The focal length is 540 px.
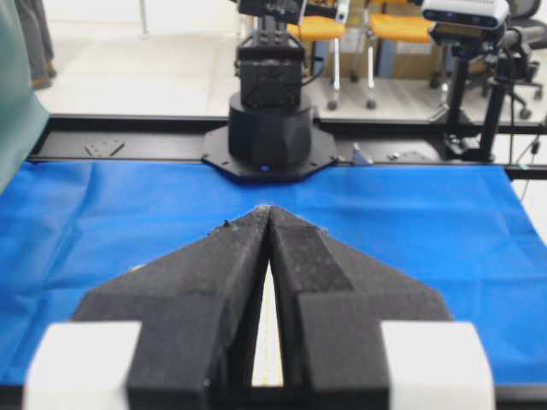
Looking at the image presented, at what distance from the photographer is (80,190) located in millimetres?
715

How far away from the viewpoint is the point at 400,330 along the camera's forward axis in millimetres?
76

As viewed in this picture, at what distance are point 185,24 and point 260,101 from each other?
386.6 cm

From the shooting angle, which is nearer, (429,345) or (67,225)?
(429,345)

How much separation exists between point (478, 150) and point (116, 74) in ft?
10.337

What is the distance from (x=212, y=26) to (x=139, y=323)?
4.472 meters

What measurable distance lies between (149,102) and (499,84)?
8.697ft

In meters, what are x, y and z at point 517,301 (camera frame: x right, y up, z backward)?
(0.261, -0.102, -0.556)

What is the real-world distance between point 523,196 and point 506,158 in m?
0.109

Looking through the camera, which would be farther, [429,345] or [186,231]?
[186,231]

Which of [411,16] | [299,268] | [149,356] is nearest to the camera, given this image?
[149,356]

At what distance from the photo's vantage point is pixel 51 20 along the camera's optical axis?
431.1 centimetres

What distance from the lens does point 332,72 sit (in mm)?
3354

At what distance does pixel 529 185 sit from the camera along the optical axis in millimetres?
790

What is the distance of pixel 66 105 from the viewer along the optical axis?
310.1cm

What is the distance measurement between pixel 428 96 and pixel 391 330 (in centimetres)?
342.3

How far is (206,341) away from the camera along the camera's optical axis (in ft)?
0.248

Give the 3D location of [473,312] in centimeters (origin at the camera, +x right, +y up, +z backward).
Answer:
(20.9, -11.0, -54.1)

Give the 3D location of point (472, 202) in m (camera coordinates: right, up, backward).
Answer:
(0.272, -0.001, -0.709)

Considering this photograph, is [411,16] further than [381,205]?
Yes

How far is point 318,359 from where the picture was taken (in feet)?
0.246

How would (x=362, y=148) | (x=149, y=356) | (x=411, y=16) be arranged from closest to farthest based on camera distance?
(x=149, y=356), (x=362, y=148), (x=411, y=16)

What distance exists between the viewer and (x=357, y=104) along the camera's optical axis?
10.294 ft
